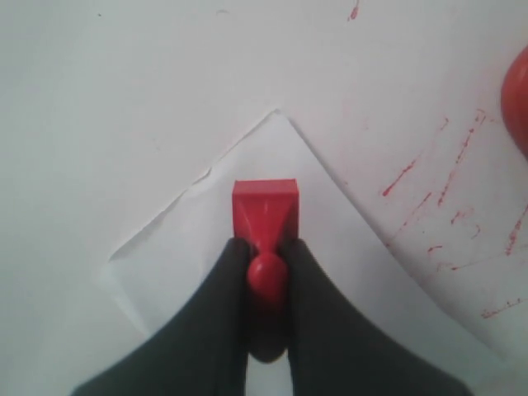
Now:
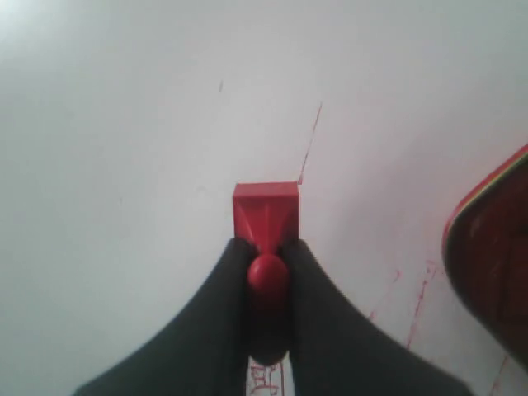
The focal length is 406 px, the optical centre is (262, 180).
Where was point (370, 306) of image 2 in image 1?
[409, 160]
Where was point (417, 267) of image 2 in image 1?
[463, 122]
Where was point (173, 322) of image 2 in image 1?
on the gripper
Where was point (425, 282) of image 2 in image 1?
[467, 137]
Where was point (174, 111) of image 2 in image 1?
out of view
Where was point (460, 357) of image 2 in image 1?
[486, 209]
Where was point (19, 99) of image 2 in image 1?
out of view
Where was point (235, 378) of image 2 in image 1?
on the gripper
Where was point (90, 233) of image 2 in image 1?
[51, 57]
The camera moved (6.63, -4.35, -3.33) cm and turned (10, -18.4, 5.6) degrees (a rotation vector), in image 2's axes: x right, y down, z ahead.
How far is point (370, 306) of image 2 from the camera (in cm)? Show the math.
Same point in image 1: (409, 160)
Lens distortion: small
With the camera's turn undone = (409, 160) rotated by (-10, 18.4, -5.6) degrees = (584, 210)
Disparity in x = 584 - 370 = 214 px
Pixels from centre = 584 - 262 = 322 px
Depth = (focal length · move right - pixels from centre · move ahead) / disparity = (406 · 6.63 - 322 · (-3.33)) / 214 = (2691.78 - (-1072.26)) / 214 = 3764.04 / 214 = 17.6 cm
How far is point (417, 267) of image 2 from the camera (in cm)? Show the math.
Same point in image 1: (463, 122)
Lens distortion: small
With the camera's turn undone = (463, 122) rotated by (-10, 18.4, -5.6) degrees = (653, 157)
Disparity in x = 653 - 417 = 236 px
Pixels from centre = 653 - 262 = 391 px
Depth = (focal length · move right - pixels from centre · move ahead) / disparity = (406 · 6.63 - 391 · (-3.33)) / 236 = (2691.78 - (-1302.03)) / 236 = 3993.81 / 236 = 16.9 cm
